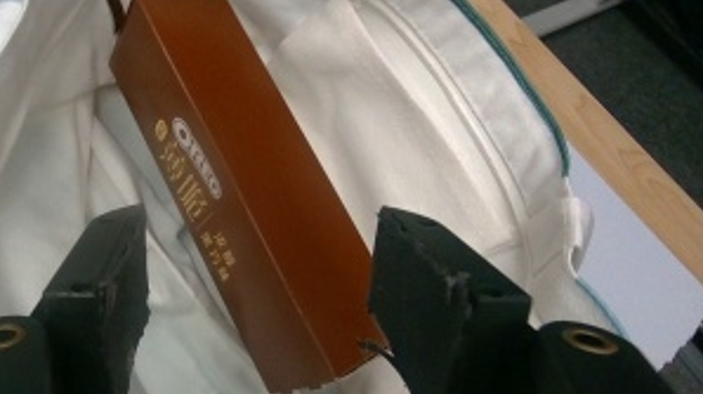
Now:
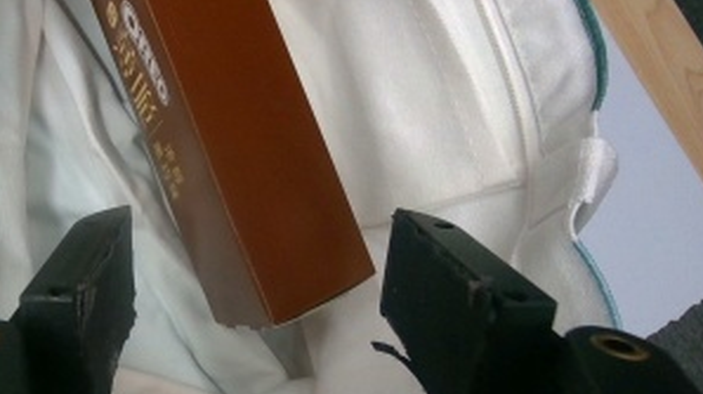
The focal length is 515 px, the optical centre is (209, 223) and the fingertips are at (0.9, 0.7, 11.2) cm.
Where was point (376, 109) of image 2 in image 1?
[383, 194]
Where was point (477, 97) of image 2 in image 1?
[467, 176]
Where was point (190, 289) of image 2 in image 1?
[240, 365]
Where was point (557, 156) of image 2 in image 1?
[543, 216]
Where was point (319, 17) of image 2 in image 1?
[322, 124]
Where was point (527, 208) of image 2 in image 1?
[527, 261]
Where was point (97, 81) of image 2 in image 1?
[140, 186]
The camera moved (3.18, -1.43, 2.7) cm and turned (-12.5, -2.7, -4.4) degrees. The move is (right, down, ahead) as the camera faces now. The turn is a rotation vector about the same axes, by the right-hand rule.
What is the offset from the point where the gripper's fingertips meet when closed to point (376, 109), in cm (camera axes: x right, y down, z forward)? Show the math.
In image 1: (383, 194)
Lens distortion: small
With the camera's turn undone = (383, 194) rotated by (12.5, 2.7, 4.4) degrees = (423, 92)
Shift in x = 423 - 376 = 47 px
Pixels from centre = 423 - 209 = 214 px
Depth = (focal length · move right - pixels from centre · move ahead) / shift = (515 · 3.18 - 214 · 2.7) / 47 = (1637.7 - 577.8) / 47 = 1059.9 / 47 = 22.6 cm
Right of the camera = (x - centre x) · depth / focal length = (376 - 209) · 22.6 / 515 = 7.3 cm
Down from the camera = (y - centre y) · depth / focal length = (109 - 223) · 22.6 / 515 = -5.0 cm
From the fingertips = (right, down, depth) - fingertips = (7.3, -5.0, 22.6) - (0.9, 0.7, 11.2) = (6.4, -5.7, 11.4) cm
If I closed now, would that point be between the fingertips? no
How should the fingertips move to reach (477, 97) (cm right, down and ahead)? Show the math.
In image 1: (467, 176)
Lens distortion: small
With the camera's turn undone = (467, 176) rotated by (12.5, 2.7, 4.4) degrees = (517, 79)
Shift in x = 517 - 477 = 40 px
Pixels from centre = 517 - 209 = 308 px
Depth = (focal length · move right - pixels from centre · move ahead) / shift = (515 · 3.18 - 308 · 2.7) / 40 = (1637.7 - 831.6) / 40 = 806.1 / 40 = 20.2 cm
Right of the camera = (x - centre x) · depth / focal length = (477 - 209) · 20.2 / 515 = 10.5 cm
Down from the camera = (y - centre y) · depth / focal length = (97 - 223) · 20.2 / 515 = -4.9 cm
From the fingertips = (right, down, depth) - fingertips = (10.5, -4.9, 20.2) - (0.9, 0.7, 11.2) = (9.6, -5.6, 9.0) cm
If I closed now, would that point be between the fingertips? no
